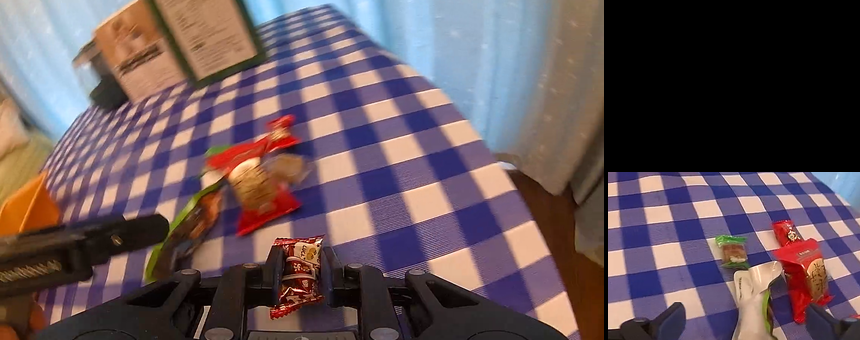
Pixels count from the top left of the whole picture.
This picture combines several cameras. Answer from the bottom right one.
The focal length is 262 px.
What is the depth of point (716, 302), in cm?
21.2
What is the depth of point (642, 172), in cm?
30.9
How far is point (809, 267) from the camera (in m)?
0.215
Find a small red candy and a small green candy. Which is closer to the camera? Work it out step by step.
Small red candy: at (787, 234), depth ≈ 27.4 cm
Small green candy: at (733, 252), depth ≈ 24.1 cm
Comparison: 24.1 < 27.4
Answer: small green candy
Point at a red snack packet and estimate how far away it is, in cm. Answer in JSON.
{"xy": [806, 280], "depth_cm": 21.3}
